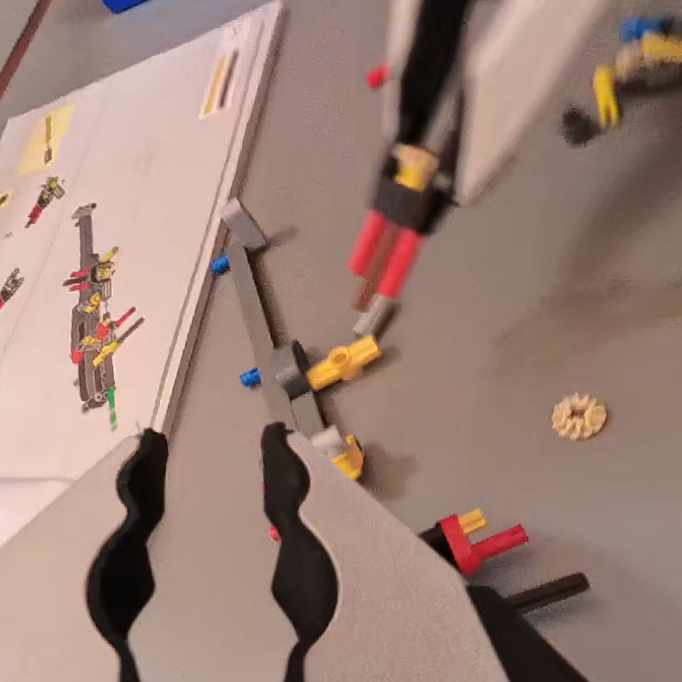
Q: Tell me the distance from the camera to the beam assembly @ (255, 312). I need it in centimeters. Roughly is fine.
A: 26
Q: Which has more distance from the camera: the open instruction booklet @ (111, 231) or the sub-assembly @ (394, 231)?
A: open instruction booklet
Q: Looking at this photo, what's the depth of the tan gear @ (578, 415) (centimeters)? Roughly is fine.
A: 20
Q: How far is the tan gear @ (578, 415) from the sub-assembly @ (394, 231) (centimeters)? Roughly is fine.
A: 7
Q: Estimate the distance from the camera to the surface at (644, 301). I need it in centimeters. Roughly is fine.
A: 22
